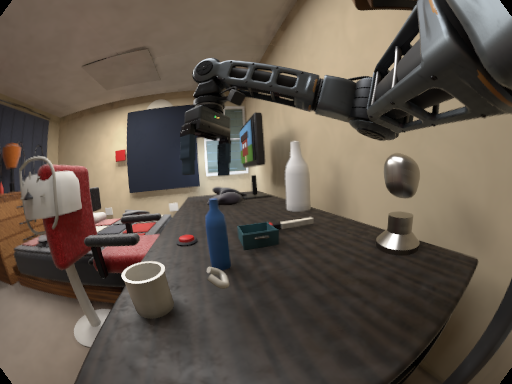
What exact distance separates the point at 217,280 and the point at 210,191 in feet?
11.087

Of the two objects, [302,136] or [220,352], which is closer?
[220,352]

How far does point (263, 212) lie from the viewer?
132.0cm

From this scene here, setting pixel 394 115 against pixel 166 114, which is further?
pixel 166 114

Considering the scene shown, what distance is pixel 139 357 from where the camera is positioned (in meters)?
0.186

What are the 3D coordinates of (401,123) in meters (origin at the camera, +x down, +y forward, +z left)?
(-0.095, 0.193, -0.202)

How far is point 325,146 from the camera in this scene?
52.39 inches

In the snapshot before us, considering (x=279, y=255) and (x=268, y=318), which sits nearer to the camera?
(x=268, y=318)

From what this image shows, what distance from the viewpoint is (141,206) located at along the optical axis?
3.265m

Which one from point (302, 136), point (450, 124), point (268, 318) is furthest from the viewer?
point (302, 136)

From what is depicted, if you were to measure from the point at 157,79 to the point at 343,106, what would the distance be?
134.05 inches

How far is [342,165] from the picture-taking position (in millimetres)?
1170

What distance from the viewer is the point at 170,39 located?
64.03 inches

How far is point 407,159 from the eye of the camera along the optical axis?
0.458 m

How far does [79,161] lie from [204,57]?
11.179ft

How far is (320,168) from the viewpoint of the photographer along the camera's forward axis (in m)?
1.433

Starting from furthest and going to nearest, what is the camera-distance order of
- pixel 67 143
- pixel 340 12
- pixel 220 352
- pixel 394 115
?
pixel 67 143 > pixel 340 12 > pixel 220 352 > pixel 394 115

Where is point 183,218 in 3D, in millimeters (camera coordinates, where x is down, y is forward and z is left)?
(189, 1257, 517)

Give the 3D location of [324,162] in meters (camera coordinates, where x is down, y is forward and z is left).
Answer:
(-0.228, 1.371, -0.531)

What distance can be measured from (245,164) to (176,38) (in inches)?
75.85

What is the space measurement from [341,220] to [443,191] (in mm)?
574

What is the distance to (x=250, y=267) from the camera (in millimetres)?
550

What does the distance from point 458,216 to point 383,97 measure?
2.488ft
